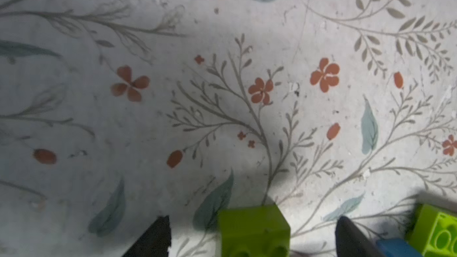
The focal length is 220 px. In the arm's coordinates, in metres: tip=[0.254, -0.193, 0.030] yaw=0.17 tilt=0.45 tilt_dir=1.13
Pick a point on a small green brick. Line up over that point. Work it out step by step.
Small green brick: pixel (253, 251)
Spot straight below the gripper: (249, 224)
Gap right in the image ≈ 0.000 m
Gap up in the image ≈ -0.009 m
Image right, in the arm's axes = (cos(yaw), sin(yaw)) = (cos(0.17), sin(0.17)) = (0.986, 0.169)
Image up, in the arm's axes = (-sin(yaw), cos(yaw)) = (-0.169, 0.986)
Move = gap right × image right + gap up × image up = 0.000 × (0.986, 0.169) + (-0.009) × (-0.169, 0.986) = (0.002, -0.009) m
Goal = tip + move = (0.254, -0.193) + (0.002, -0.009) = (0.256, -0.202) m
Distance to move = √(0.002² + (-0.009)²) = 0.009 m
Lined up before moving (within 0.02 m)? 0.009 < 0.02, so yes
